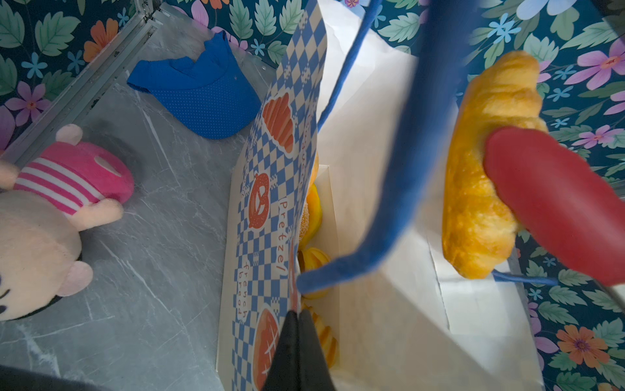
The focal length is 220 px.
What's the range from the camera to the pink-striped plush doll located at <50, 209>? 21.6 centimetres from the camera.
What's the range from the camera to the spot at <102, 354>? 24.8 centimetres from the camera.
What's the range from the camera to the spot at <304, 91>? 13.2 centimetres from the camera.
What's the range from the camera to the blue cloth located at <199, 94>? 36.7 centimetres from the camera.
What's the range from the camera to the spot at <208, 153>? 37.3 centimetres from the camera.
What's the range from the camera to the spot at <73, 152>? 24.0 centimetres from the camera.
